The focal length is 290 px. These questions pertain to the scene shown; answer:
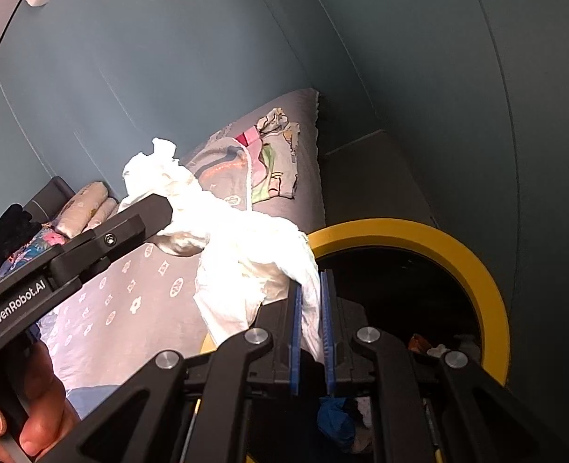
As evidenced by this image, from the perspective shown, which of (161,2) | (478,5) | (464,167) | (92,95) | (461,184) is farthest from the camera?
(92,95)

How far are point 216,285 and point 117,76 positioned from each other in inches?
81.79

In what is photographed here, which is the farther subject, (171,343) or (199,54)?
(199,54)

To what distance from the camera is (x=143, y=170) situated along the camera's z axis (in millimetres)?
141

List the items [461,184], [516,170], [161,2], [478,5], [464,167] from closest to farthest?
1. [478,5]
2. [516,170]
3. [464,167]
4. [461,184]
5. [161,2]

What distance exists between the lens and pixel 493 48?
0.467 ft

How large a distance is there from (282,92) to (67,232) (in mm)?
1704

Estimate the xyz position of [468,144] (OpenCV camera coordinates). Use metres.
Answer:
(0.241, -0.111, 0.309)

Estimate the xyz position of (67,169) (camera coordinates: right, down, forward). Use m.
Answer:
(-2.007, -0.504, 2.029)

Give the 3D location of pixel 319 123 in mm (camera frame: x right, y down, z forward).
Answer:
(206, -656, 1653)

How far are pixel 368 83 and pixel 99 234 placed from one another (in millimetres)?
1354

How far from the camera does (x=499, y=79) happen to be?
0.158 m

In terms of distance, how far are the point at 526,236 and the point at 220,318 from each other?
0.989ft

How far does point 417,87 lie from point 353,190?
35.87 inches

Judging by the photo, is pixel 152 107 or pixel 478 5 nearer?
pixel 478 5

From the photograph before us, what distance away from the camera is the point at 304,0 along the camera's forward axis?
3.861 feet

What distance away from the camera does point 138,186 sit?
14.1 cm

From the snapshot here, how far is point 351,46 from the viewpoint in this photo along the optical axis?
1.082 metres

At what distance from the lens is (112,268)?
858 millimetres

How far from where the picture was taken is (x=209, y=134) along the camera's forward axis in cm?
176.5

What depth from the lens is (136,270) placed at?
73.0 cm

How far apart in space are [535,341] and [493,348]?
236mm
